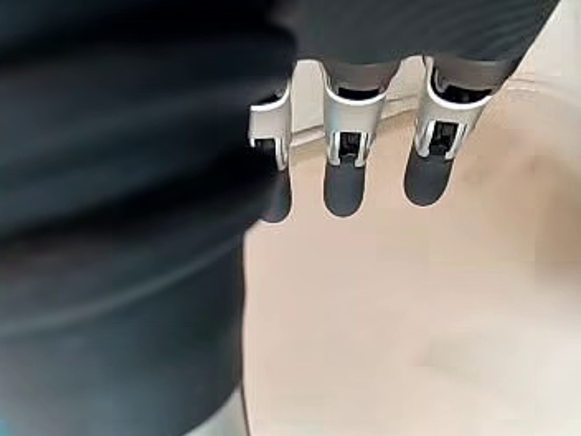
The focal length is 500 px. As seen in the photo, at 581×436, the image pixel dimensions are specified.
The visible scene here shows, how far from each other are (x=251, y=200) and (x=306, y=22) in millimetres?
28

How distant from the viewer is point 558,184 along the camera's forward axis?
23.2 centimetres

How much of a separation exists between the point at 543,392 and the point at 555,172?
10.1 centimetres

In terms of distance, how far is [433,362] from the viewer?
0.215 meters

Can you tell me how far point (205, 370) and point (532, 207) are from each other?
0.666 ft

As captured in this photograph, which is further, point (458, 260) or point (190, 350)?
point (458, 260)

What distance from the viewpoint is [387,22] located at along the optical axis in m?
0.074

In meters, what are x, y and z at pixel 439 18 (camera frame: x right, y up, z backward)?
(0.022, 0.029, -0.075)

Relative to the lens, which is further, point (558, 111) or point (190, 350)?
point (558, 111)

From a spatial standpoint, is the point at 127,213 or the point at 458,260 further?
the point at 458,260

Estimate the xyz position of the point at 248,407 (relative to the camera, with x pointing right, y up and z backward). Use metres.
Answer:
(-0.022, -0.099, -0.256)

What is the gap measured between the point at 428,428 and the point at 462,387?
0.078ft

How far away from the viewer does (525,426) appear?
0.205m

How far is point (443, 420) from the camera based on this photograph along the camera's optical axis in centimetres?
21.0

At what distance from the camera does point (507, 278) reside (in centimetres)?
21.6

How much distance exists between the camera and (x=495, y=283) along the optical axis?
0.708 feet

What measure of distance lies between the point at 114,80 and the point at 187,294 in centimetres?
2.3

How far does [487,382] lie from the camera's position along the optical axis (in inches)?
8.22

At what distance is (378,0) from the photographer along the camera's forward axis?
70 mm

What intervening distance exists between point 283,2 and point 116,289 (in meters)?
0.036

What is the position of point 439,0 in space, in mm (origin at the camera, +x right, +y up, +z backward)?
(21, 30, -71)
